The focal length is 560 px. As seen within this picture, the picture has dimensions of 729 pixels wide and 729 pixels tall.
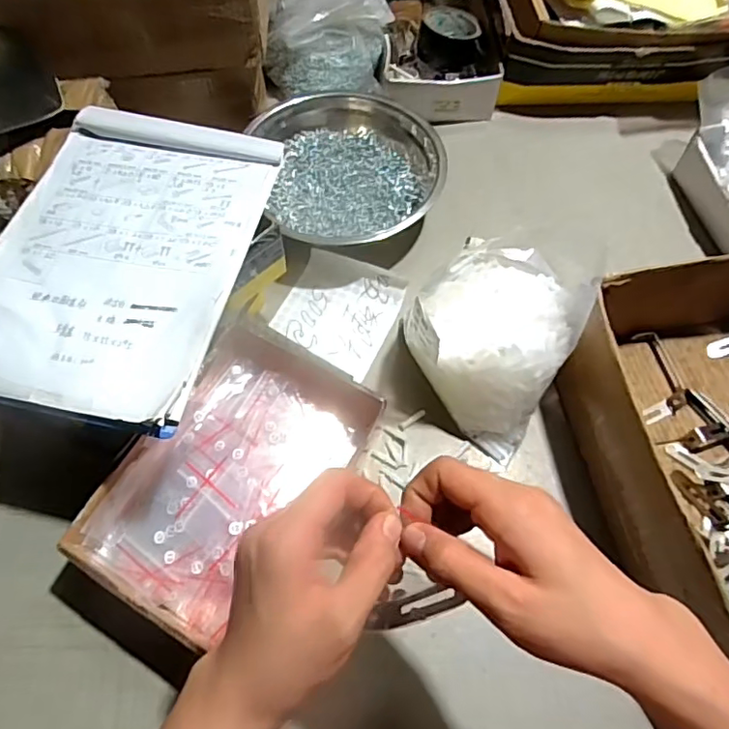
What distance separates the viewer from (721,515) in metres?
0.54

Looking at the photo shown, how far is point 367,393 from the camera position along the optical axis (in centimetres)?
50.8

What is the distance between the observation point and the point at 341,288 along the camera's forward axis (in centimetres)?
65.5

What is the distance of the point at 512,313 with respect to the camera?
550 millimetres

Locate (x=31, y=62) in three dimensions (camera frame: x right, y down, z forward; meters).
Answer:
(-0.375, -0.340, 0.592)

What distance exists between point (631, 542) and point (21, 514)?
555 millimetres

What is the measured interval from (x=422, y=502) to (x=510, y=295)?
0.31 m

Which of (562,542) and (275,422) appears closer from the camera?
(562,542)

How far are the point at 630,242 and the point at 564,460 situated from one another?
310 mm

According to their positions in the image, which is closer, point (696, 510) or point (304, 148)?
point (696, 510)

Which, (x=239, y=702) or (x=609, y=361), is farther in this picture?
(x=609, y=361)

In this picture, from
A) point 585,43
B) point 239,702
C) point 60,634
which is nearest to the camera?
point 239,702

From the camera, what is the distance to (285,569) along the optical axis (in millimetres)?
271

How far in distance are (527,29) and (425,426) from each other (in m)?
0.53

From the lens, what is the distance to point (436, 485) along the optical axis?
31.6 centimetres

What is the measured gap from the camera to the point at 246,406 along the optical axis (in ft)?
1.76

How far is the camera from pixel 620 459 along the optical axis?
19.81 inches

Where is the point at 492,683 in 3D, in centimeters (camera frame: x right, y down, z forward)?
(10.2, 25.6, 47.3)

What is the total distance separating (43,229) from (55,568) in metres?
0.31

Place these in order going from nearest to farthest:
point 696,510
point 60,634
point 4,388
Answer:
point 4,388 → point 60,634 → point 696,510

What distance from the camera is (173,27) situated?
24.00 inches

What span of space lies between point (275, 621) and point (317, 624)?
0.066 feet

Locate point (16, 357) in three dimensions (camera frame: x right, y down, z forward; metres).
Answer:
(-0.275, -0.006, 0.426)
